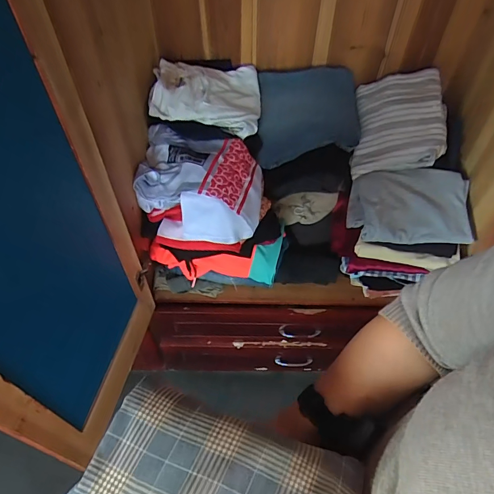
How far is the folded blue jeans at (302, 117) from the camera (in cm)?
96.2
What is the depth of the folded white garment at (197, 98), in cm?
91.2
